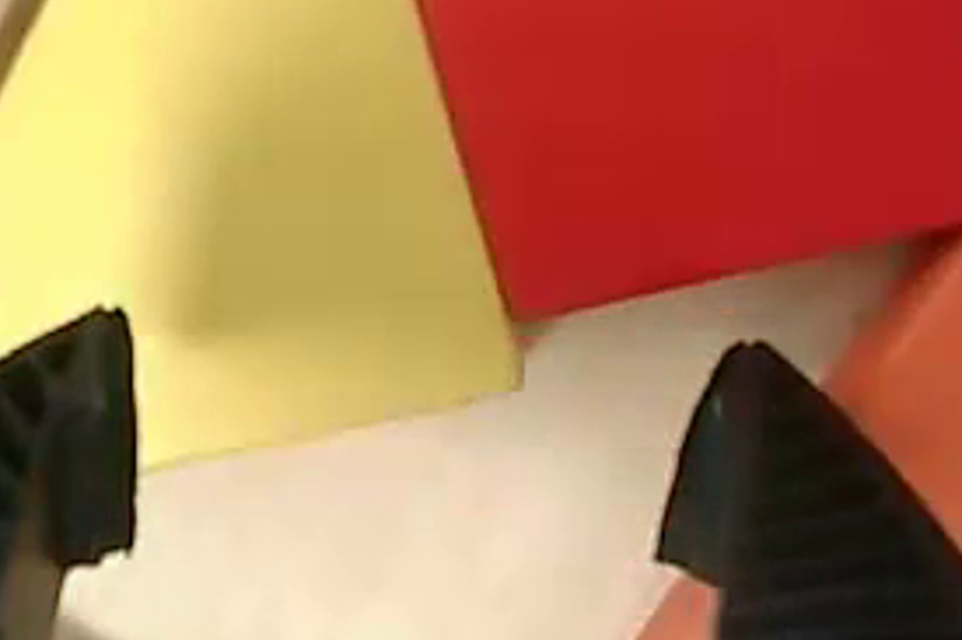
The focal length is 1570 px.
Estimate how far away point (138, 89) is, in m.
0.14
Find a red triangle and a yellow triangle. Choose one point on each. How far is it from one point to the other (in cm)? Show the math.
Red triangle: pixel (757, 15), depth ≈ 11.9 cm
Yellow triangle: pixel (211, 148), depth ≈ 13.5 cm
Gap across the image ≈ 4.3 cm
Depth gap = 13.5 − 11.9 = 1.6 cm
Total distance = √(gap across the image² + depth gap²) = √(4.3² + 1.6²) = 4.6 cm
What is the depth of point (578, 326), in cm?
13.2
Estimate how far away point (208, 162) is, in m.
0.14
